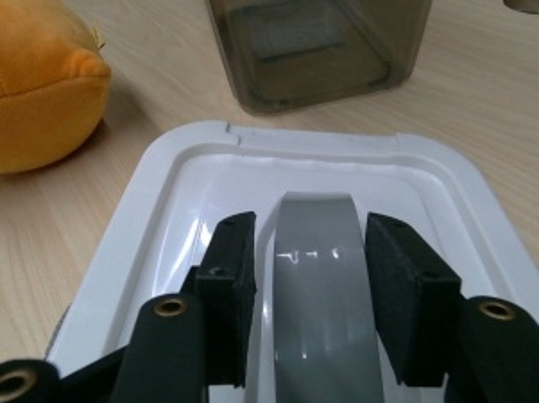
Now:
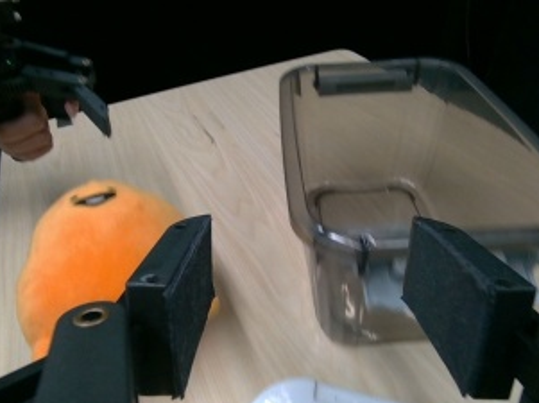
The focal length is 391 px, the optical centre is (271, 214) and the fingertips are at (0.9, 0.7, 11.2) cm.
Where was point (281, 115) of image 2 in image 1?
out of view
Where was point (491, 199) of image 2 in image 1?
out of view
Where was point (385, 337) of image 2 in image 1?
[309, 97]
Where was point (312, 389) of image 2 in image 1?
[224, 127]
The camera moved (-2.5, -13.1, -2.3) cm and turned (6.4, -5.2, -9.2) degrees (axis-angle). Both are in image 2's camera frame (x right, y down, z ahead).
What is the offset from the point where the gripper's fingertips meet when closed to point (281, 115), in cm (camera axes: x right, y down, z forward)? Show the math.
Match in image 1: out of view, so can't triangulate
Depth ≈ 29.7 cm
Right of the camera = (x - centre x) × depth / focal length = (281 - 271) × 29.7 / 391 = 0.8 cm
Down from the camera = (y - centre y) × depth / focal length = (115 - 214) × 29.7 / 391 = -7.5 cm
From the fingertips = (right, down, depth) - fingertips = (0.8, -7.5, 29.7) - (0.9, 0.7, 11.2) = (-0.1, -8.2, 18.5) cm
Between the fingers? no
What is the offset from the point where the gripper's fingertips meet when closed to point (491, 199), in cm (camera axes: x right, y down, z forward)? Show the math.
Match in image 1: out of view, so can't triangulate
Depth ≈ 29.8 cm
Right of the camera = (x - centre x) × depth / focal length = (491 - 271) × 29.8 / 391 = 16.8 cm
Down from the camera = (y - centre y) × depth / focal length = (199 - 214) × 29.8 / 391 = -1.1 cm
From the fingertips = (right, down, depth) - fingertips = (16.8, -1.1, 29.8) - (0.9, 0.7, 11.2) = (15.9, -1.8, 18.6) cm
Between the fingers? no
